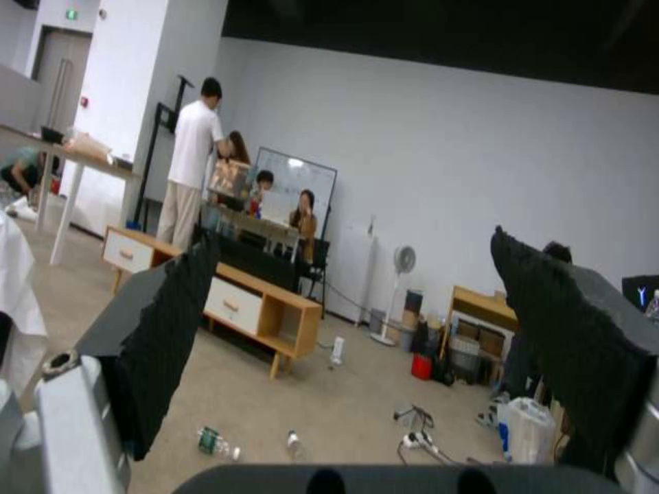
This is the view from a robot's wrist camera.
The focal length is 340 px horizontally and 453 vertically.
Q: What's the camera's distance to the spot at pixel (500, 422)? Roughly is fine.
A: 210 centimeters
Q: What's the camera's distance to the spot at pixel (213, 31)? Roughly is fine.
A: 489 centimeters
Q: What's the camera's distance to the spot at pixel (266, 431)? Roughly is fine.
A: 150 centimeters
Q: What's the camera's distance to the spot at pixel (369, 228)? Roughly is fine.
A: 513 centimeters
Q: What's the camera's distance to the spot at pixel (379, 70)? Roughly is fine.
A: 534 centimeters
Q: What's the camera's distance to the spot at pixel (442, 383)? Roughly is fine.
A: 333 centimeters
